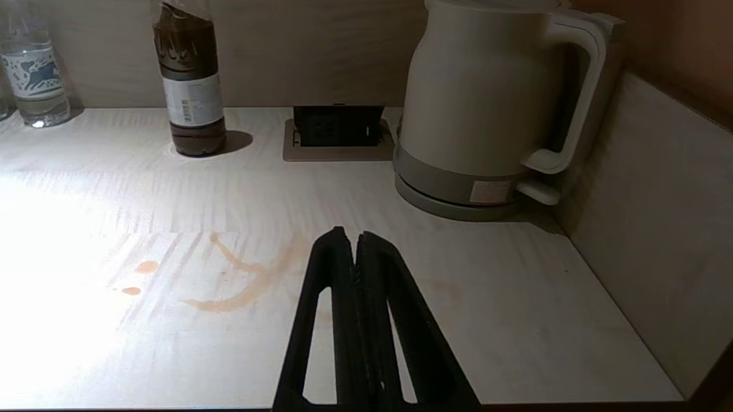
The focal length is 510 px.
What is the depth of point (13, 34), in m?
0.61
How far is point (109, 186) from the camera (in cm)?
54.9
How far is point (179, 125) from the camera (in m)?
0.58
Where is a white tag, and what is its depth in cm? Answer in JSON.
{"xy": [194, 108], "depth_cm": 56.8}
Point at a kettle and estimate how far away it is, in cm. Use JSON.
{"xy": [485, 80], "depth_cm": 42.1}
